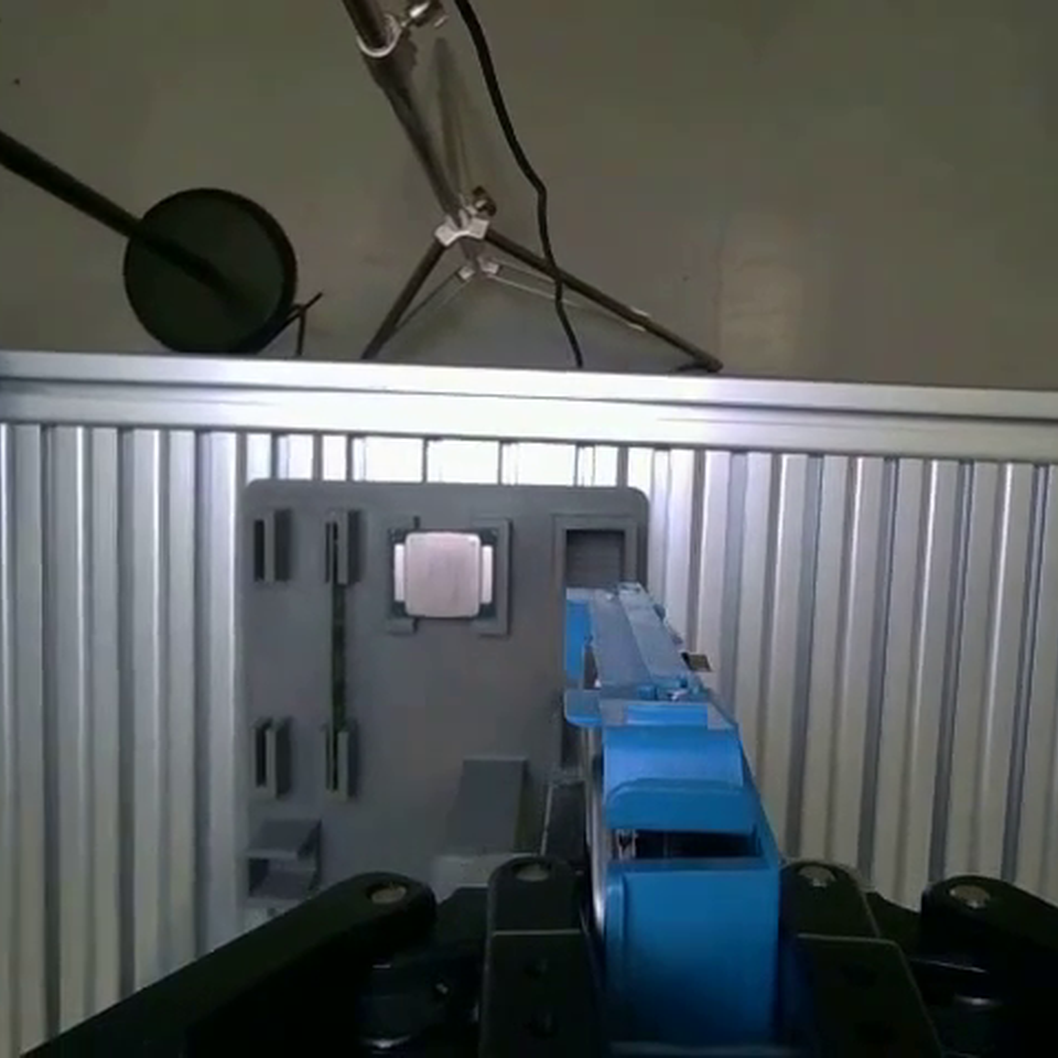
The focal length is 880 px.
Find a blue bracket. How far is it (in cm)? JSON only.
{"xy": [691, 926], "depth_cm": 10.4}
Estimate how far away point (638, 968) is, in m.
0.103
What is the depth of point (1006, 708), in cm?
46.4
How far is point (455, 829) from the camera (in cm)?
35.6
